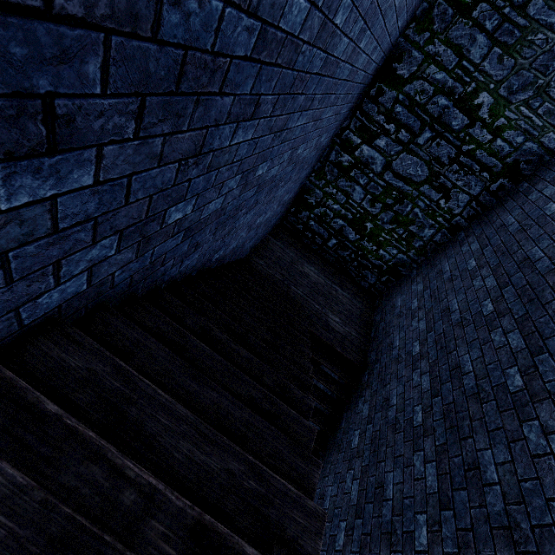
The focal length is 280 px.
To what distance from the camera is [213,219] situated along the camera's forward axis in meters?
2.90

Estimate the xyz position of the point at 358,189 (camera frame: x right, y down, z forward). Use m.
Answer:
(2.19, -2.38, 7.50)

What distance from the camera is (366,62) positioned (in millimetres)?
4395

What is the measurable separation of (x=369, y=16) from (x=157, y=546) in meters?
4.56

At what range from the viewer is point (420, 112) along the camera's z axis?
20.3 ft

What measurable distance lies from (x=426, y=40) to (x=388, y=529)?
8386 mm

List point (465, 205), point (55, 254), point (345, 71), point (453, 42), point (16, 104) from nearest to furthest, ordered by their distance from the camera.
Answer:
point (16, 104) → point (55, 254) → point (345, 71) → point (453, 42) → point (465, 205)

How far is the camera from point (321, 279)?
320 inches

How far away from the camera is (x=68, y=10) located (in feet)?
2.36

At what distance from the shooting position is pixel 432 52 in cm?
562

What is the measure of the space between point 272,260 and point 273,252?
329mm

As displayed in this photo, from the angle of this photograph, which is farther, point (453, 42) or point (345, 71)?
point (453, 42)

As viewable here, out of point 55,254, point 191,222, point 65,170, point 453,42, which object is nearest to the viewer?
point 65,170

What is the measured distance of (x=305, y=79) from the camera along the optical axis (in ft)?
8.37

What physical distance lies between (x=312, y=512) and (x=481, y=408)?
314 cm

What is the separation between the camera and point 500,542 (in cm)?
256

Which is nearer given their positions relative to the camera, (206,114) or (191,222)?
(206,114)

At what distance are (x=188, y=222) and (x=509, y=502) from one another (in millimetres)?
4027

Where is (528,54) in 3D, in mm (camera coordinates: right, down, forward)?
(4672, -4155, 5164)

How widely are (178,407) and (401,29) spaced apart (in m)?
7.14

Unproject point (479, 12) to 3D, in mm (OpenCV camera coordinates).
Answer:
(3734, -4885, 5117)

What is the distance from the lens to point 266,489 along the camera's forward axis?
1.54 m

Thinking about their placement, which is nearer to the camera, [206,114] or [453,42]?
[206,114]
